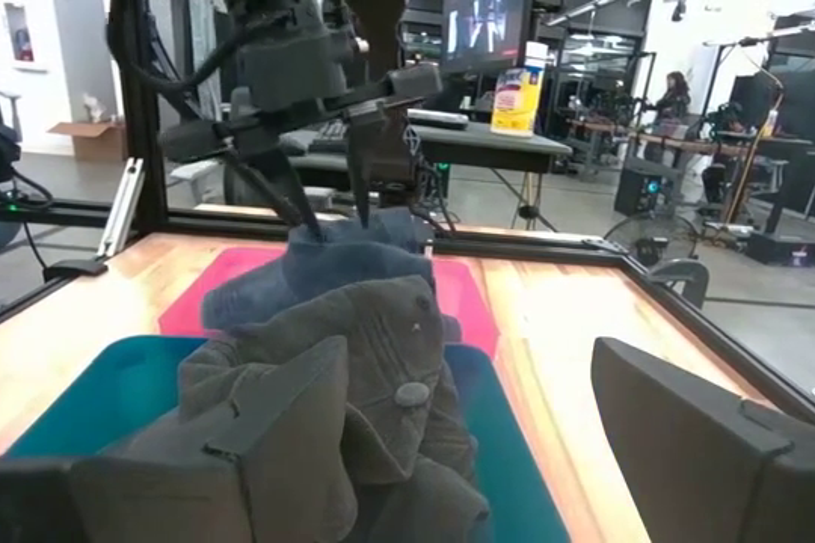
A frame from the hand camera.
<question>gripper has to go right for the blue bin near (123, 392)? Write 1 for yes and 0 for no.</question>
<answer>0</answer>
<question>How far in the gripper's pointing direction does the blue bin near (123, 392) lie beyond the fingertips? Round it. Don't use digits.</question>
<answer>eighteen centimetres</answer>
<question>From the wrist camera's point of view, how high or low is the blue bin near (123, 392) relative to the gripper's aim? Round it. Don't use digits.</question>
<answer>thirteen centimetres down</answer>
